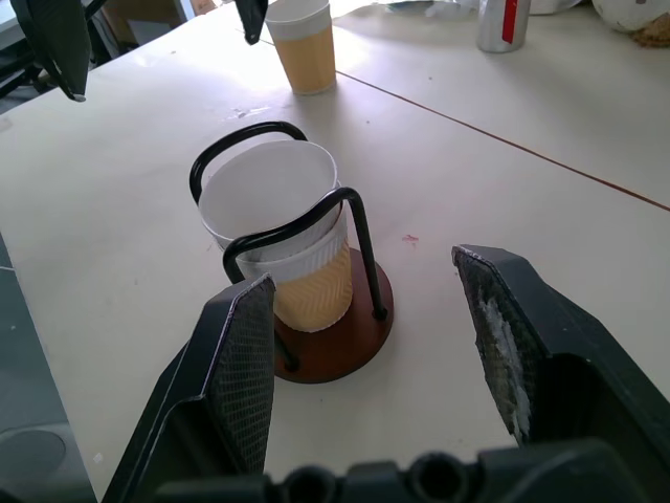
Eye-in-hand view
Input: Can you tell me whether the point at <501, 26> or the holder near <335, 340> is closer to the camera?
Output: the holder near <335, 340>
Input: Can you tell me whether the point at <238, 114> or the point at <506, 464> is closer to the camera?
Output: the point at <506, 464>
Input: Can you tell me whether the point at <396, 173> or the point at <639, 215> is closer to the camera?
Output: the point at <639, 215>
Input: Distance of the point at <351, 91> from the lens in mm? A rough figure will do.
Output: about 469 mm
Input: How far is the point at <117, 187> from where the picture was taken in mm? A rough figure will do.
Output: about 418 mm
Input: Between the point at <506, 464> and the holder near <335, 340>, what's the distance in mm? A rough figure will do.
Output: about 209 mm
